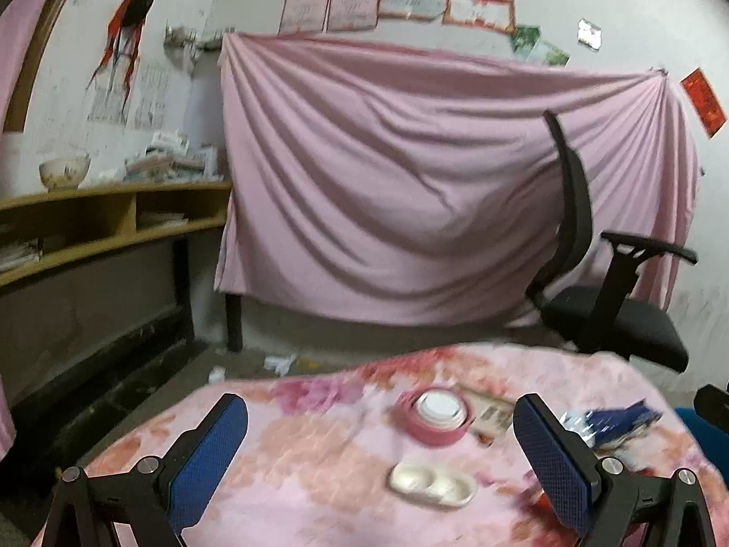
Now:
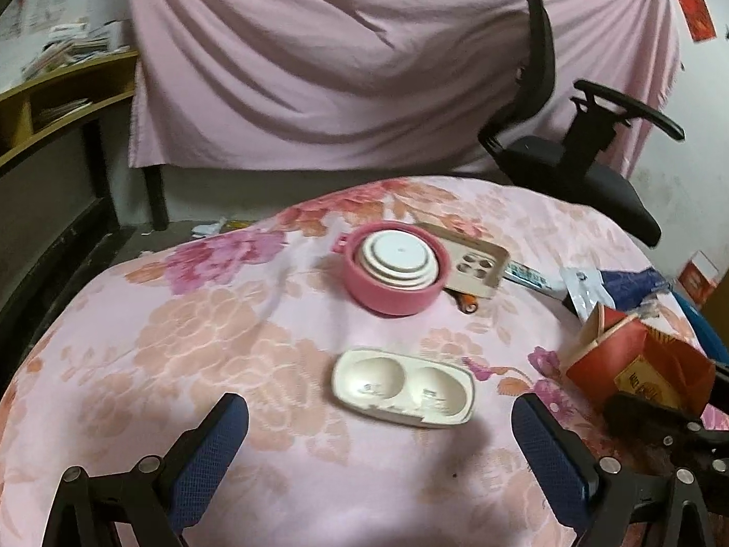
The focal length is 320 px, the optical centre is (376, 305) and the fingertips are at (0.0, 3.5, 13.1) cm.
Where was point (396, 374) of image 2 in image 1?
[429, 476]
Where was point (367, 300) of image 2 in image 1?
[417, 434]
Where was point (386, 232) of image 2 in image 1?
[434, 392]
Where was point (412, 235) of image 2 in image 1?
[450, 395]
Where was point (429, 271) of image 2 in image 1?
[459, 418]
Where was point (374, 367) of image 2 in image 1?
[416, 471]
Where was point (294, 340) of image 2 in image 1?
[368, 454]
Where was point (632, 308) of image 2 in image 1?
[617, 437]
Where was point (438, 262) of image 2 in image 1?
[467, 412]
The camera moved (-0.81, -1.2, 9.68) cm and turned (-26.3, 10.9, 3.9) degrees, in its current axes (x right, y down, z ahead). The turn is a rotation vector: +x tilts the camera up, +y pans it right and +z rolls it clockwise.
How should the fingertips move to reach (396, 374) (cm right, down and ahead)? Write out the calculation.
Same point in image 1: (429, 476)
Lens distortion: too large to triangulate
Depth ≈ 13.2 cm
Right of the camera = (x - centre x) * depth / focal length = (396 - 376) * 13.2 / 320 = 0.8 cm
Down from the camera = (y - centre y) * depth / focal length = (374 - 305) * 13.2 / 320 = 2.8 cm
From the fingertips = (right, down, depth) - fingertips = (0.8, 2.8, 13.2) - (0.0, 3.5, 13.1) = (0.8, -0.7, 0.1) cm
Between the fingers? yes
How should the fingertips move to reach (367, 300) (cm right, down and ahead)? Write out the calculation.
Same point in image 1: (417, 434)
Lens distortion: too large to triangulate
Depth ≈ 16.1 cm
Right of the camera = (x - centre x) * depth / focal length = (367 - 376) * 16.1 / 320 = -0.5 cm
Down from the camera = (y - centre y) * depth / focal length = (300 - 305) * 16.1 / 320 = -0.3 cm
From the fingertips = (right, down, depth) - fingertips = (-0.5, -0.3, 16.1) - (0.0, 3.5, 13.1) = (-0.5, -3.8, 3.0) cm
Between the fingers? no
